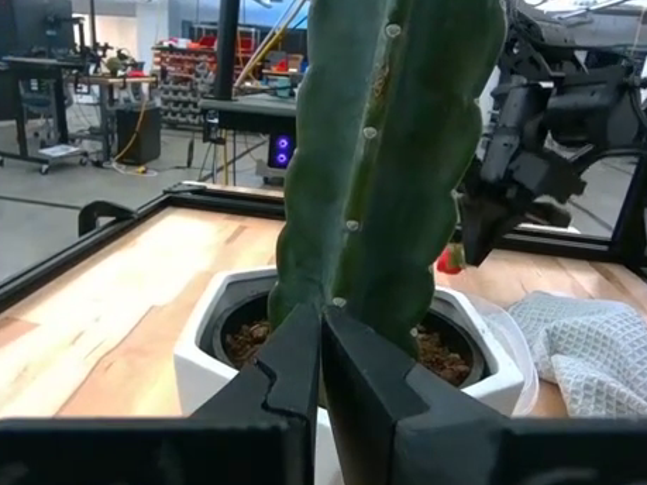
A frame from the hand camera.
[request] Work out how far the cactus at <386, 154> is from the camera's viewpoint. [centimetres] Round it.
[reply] 15 cm
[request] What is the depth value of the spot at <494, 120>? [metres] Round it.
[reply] 0.53 m
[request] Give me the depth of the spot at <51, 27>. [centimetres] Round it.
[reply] 360 cm
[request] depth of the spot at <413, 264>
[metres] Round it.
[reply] 0.17 m
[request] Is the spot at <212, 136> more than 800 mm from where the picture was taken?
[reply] Yes
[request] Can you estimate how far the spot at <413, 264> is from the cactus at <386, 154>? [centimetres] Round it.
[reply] 4 cm
